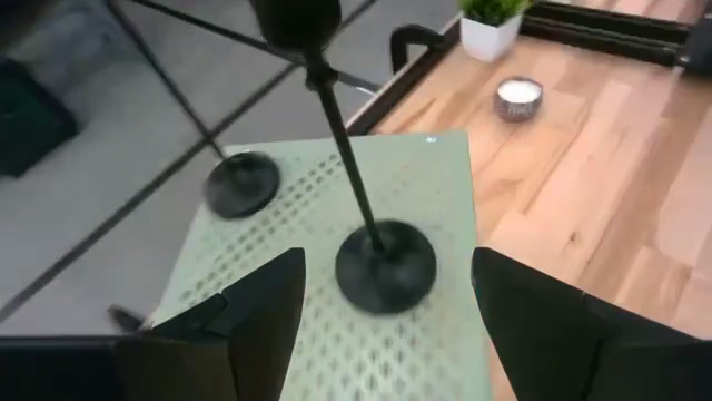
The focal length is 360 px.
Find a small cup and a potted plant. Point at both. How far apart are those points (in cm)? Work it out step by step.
Small cup: pixel (520, 90), depth ~ 48.7 cm
Potted plant: pixel (491, 21), depth ~ 52.5 cm
Gap across the image ~ 11.6 cm
Depth gap = 52.5 - 48.7 = 3.8 cm
Distance = sqrt(gap across the image**2 + depth gap**2) = sqrt(11.6**2 + 3.8**2) = 12.2 cm
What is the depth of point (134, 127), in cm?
207.6
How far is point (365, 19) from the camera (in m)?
2.290
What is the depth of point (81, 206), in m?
1.790
